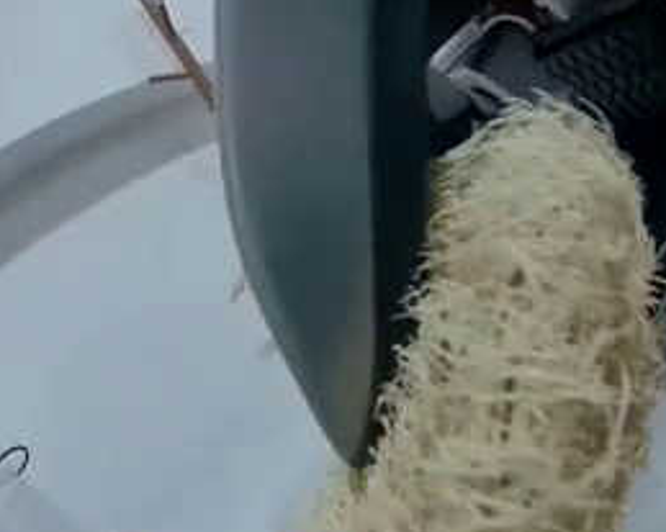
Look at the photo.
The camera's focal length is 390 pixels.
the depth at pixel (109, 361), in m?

0.799 m.

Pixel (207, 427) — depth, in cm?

85.3 cm.

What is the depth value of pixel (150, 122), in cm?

100.4 cm.

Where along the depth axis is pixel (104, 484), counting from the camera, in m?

0.698 m.

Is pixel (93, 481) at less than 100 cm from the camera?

Yes.

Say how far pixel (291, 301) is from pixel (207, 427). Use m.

0.907 m.

